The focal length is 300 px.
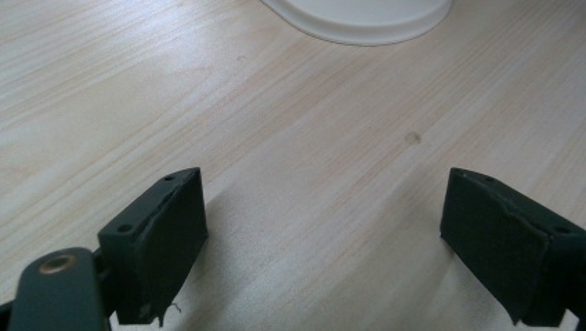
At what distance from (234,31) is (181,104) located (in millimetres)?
51

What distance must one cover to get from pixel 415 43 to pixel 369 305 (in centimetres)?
12.5

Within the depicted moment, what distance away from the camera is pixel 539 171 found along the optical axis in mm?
115

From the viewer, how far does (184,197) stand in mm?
75

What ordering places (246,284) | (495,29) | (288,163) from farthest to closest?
(495,29) > (288,163) > (246,284)

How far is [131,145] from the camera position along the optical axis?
0.12m

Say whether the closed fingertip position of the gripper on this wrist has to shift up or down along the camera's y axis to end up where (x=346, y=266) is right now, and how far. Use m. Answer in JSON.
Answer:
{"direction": "down", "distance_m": 0.026}

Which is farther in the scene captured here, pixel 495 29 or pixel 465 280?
pixel 495 29

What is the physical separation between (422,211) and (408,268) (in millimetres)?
21

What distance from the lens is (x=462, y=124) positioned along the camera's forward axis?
126mm

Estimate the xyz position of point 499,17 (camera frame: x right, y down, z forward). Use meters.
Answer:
(0.111, -0.080, 0.159)

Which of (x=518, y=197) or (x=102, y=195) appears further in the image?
(x=102, y=195)

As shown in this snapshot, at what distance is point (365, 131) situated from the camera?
4.86 inches

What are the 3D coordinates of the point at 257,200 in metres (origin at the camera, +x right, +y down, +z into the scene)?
(-0.013, 0.013, 0.109)

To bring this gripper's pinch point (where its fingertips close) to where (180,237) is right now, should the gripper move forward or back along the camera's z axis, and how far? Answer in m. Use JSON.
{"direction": "back", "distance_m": 0.041}

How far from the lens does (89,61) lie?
0.14 m

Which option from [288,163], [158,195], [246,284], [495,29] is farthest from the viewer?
[495,29]

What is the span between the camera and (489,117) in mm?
127

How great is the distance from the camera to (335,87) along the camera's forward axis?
0.14 metres

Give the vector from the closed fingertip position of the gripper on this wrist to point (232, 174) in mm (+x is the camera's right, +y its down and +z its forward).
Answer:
(-32, -4, 0)

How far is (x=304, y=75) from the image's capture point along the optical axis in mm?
138

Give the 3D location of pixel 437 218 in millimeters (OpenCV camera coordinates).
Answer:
(51, 19, 106)

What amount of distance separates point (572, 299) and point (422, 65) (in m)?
0.11

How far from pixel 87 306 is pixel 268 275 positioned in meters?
0.06

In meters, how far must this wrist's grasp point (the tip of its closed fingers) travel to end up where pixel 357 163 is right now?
0.02

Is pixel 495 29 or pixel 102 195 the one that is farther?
pixel 495 29

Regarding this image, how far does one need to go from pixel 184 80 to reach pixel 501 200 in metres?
0.13
